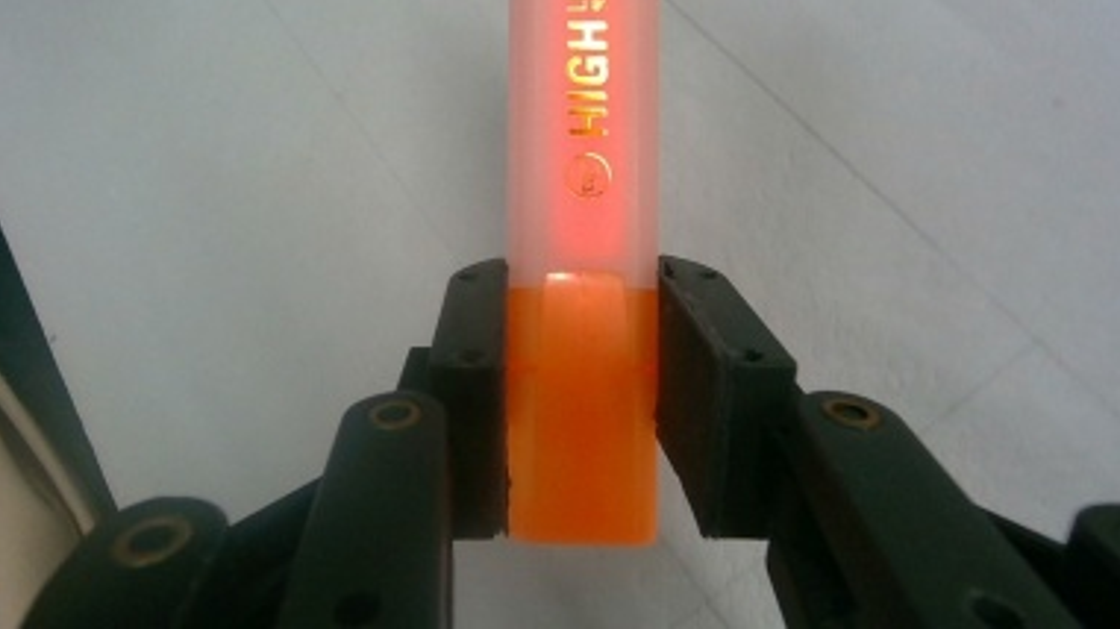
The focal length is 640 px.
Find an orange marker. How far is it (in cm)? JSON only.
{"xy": [580, 342], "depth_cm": 8.2}
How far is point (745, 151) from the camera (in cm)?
16.5
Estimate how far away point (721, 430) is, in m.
0.072
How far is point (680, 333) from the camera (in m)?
0.082
